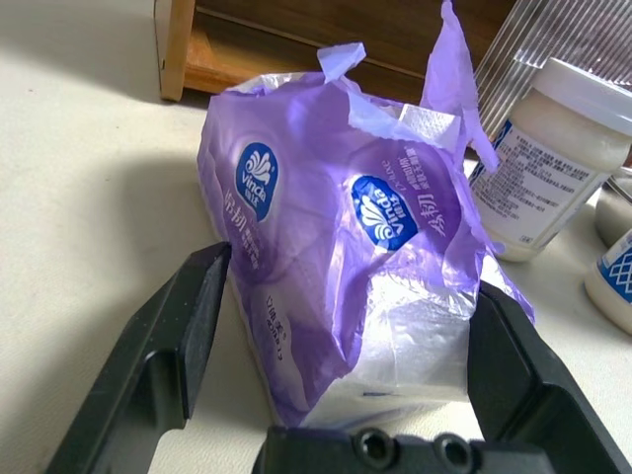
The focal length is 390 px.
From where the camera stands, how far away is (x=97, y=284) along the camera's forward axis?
0.383 ft

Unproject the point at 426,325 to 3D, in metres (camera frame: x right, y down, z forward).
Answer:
(0.025, 0.020, 0.088)

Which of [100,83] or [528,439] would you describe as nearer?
[528,439]

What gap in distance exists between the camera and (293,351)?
0.287 ft

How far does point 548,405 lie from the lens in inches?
2.82

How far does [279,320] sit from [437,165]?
0.057m

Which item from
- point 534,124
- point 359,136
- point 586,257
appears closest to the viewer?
point 359,136

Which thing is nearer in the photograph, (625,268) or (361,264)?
(361,264)

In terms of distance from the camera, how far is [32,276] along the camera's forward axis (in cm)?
11.2

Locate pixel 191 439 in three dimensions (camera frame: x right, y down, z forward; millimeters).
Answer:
(-30, 49, 94)

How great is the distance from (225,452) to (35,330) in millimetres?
59

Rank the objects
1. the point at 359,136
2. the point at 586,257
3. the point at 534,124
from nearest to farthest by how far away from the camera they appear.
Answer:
the point at 359,136
the point at 534,124
the point at 586,257

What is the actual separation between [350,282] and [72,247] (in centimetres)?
9.5

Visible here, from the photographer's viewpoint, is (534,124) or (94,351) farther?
(534,124)

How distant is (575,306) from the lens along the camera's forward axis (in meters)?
0.202

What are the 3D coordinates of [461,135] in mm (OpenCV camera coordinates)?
(43, -30, 113)

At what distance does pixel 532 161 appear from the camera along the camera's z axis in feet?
0.617

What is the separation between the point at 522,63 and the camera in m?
0.286

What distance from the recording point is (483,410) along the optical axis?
0.284 feet

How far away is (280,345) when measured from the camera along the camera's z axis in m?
0.093

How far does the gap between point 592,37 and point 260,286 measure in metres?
0.328

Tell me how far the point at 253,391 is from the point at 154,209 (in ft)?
0.264

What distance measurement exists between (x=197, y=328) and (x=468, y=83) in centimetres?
10.4
